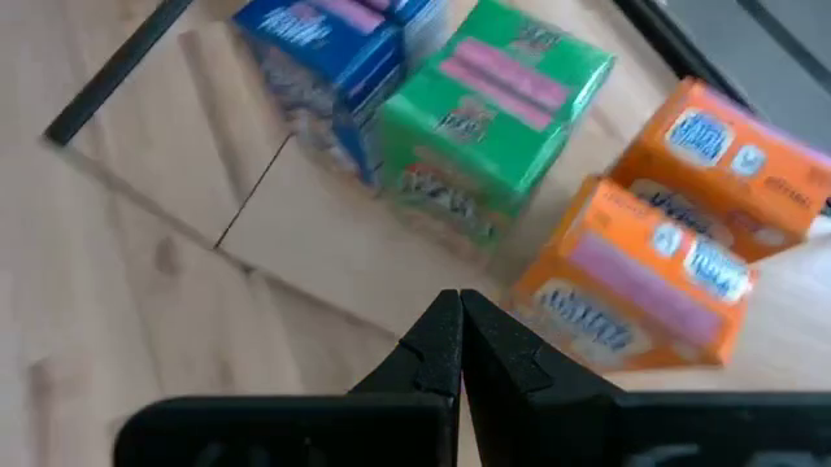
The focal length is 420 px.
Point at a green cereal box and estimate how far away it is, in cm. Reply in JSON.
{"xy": [481, 117], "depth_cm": 17.7}
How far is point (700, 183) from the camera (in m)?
0.169
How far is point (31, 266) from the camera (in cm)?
32.9
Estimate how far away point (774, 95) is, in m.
0.386
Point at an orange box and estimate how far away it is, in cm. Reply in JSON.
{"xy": [731, 177], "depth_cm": 16.7}
